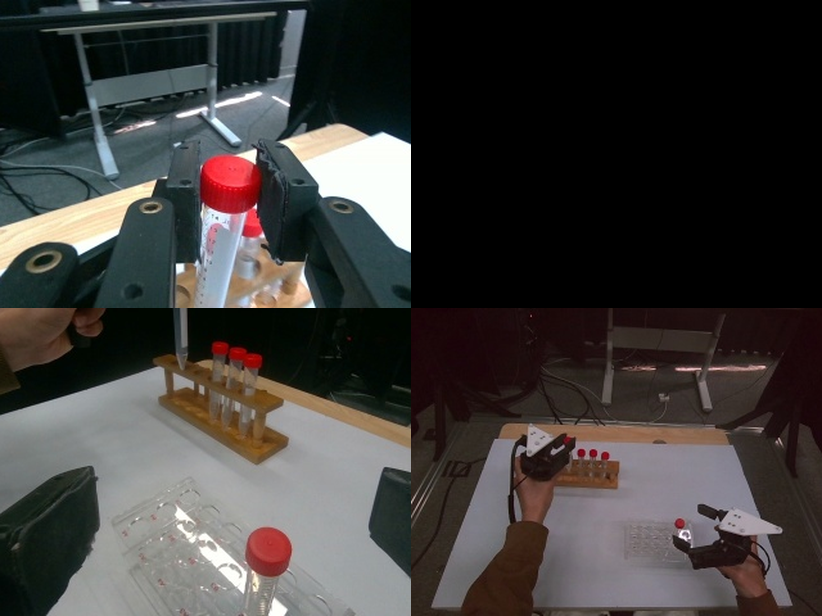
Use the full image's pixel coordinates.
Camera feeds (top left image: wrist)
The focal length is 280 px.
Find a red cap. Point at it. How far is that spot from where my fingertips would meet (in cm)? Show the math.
Where the fingertips would meet: at (226, 172), depth ≈ 11.4 cm
Red cap: at (229, 184), depth ≈ 8.7 cm
Forward = object depth - fingertip depth = 8.7 - 11.4 = -2.7 cm
Right of the fingertips ≈ -0.1 cm
Down from the fingertips ≈ 0.2 cm
Straight-line distance = √(forward² + right² + down²) = √((-2.7)² + (-0.1)² + 0.2²) = 2.7 cm
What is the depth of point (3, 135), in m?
1.794
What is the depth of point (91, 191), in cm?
135.6
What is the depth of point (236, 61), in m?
2.343
